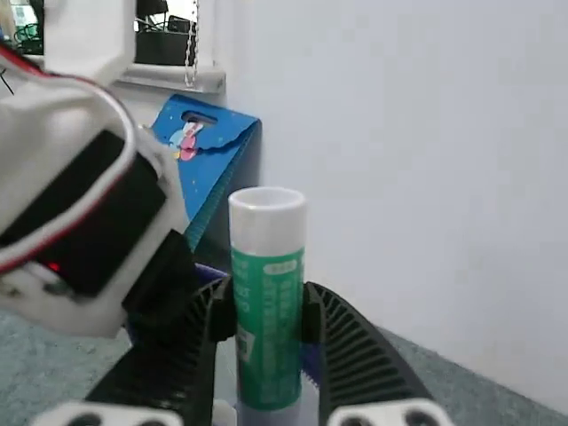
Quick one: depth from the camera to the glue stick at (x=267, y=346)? Maybe 11.1cm.
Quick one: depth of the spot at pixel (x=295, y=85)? Maybe 48.1cm.
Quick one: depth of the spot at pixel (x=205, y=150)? Maybe 53.9cm.
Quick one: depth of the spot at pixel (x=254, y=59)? Maybe 51.2cm.
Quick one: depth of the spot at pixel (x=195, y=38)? Maybe 55.9cm.
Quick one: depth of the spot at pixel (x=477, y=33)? Maybe 35.0cm.
